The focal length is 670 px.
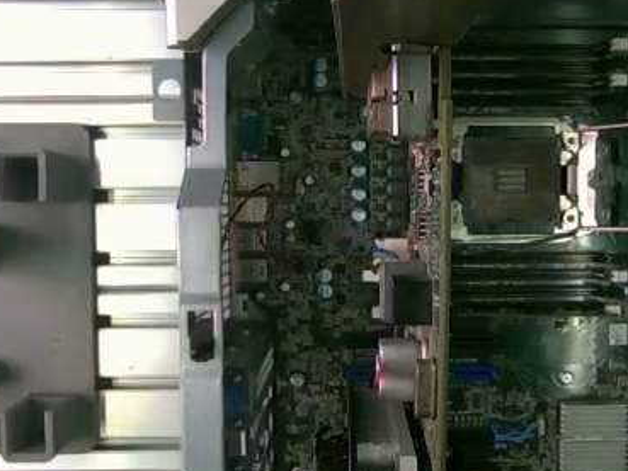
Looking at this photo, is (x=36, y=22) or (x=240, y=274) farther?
(x=36, y=22)

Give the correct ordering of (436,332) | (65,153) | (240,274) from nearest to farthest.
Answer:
1. (436,332)
2. (240,274)
3. (65,153)

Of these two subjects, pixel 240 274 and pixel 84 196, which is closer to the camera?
pixel 240 274

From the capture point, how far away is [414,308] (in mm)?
129

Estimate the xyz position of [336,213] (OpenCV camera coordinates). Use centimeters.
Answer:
(1.4, -1.3, 40.2)

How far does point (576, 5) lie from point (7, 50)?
0.339 m

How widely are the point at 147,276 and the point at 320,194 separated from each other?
123 mm

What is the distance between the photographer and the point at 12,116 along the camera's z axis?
431 mm

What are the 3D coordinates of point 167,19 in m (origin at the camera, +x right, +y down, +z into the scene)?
(-0.056, -0.084, 0.266)

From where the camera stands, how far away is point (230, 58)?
27.6 cm

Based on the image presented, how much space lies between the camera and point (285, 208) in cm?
40.4

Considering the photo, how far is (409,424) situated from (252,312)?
10.45 inches

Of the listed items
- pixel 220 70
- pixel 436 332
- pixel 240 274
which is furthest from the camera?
pixel 240 274

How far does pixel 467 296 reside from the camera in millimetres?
399

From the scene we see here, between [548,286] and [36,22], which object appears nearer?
[548,286]

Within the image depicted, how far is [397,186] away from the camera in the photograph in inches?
15.55

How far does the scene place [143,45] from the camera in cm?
42.5

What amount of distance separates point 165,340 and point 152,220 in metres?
0.077

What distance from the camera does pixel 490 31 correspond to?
0.395 m

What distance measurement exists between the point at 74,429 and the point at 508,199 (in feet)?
0.980

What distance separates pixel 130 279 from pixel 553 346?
0.267 metres

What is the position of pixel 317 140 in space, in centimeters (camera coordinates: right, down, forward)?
(0.3, -5.6, 40.2)

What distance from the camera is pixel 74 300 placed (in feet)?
1.398
